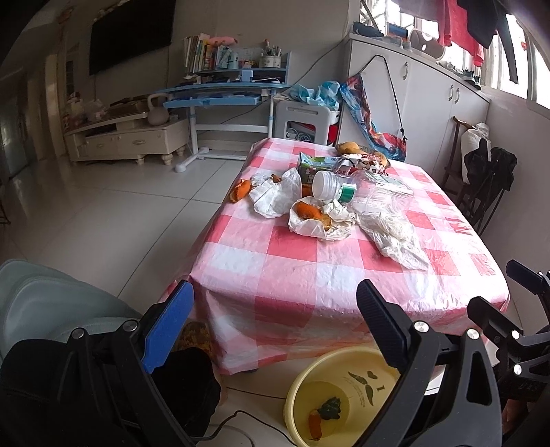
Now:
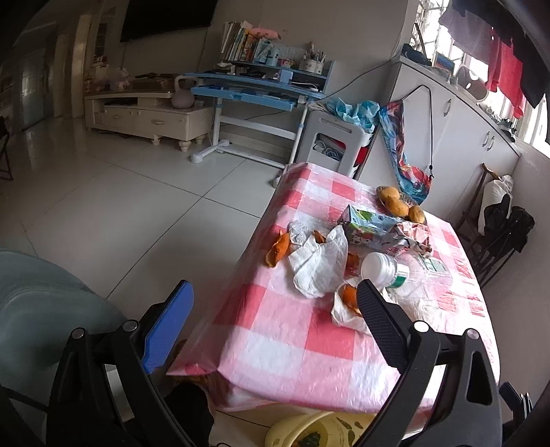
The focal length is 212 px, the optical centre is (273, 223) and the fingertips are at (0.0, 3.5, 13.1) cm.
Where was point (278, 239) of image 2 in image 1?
[239, 184]
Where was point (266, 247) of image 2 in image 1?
[232, 192]
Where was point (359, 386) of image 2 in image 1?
[328, 284]
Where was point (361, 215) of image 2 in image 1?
[314, 160]
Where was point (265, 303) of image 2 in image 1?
[230, 225]
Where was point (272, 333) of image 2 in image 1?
[236, 245]
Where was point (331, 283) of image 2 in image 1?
[288, 206]
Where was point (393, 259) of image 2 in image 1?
[337, 175]
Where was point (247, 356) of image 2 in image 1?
[214, 262]
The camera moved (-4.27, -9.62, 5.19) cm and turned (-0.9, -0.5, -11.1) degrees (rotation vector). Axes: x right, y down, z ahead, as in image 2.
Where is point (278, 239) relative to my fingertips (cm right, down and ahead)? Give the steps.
Same point in image 1: (239, 184)
Lens distortion: small
Corrected for the turn = (239, 184) rotated by (0.9, 0.5, 11.1) degrees = (249, 175)
Shift in y = 175 - 239 = -64 px
Pixels from centre = 175 - 223 = -48 px
Depth = (focal length × move down - pixels from centre × move ahead) / shift = (212 × (-9.62) - (-48) × 5.19) / (-64) = (-2039.44 - (-249.12)) / (-64) = -1790.32 / (-64) = 28.0 cm
Right of the camera = (x - centre x) × depth / focal length = (278 - 273) × 28.0 / 212 = 0.7 cm
Down from the camera = (y - centre y) × depth / focal length = (239 - 223) × 28.0 / 212 = 2.1 cm
From the fingertips = (right, down, depth) - fingertips = (0.7, 2.1, 28.0) - (0.0, 3.5, 13.1) = (0.7, -1.4, 14.9) cm
Would the fingertips close on that exact spot? no
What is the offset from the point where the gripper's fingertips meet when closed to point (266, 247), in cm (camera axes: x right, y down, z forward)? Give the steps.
Same point in image 1: (232, 192)
Lens distortion: small
Corrected for the turn = (232, 192) rotated by (0.9, 0.5, 11.1) degrees = (241, 182)
Shift in y = 182 - 247 = -65 px
Pixels from centre = 182 - 223 = -41 px
Depth = (focal length × move down - pixels from centre × move ahead) / shift = (212 × (-9.62) - (-41) × 5.19) / (-65) = (-2039.44 - (-212.79)) / (-65) = -1826.65 / (-65) = 28.1 cm
Right of the camera = (x - centre x) × depth / focal length = (266 - 273) × 28.1 / 212 = -0.9 cm
Down from the camera = (y - centre y) × depth / focal length = (247 - 223) × 28.1 / 212 = 3.2 cm
From the fingertips = (right, down, depth) - fingertips = (-0.9, 3.2, 28.1) - (0.0, 3.5, 13.1) = (-0.9, -0.3, 15.0) cm
Would the fingertips close on that exact spot? no
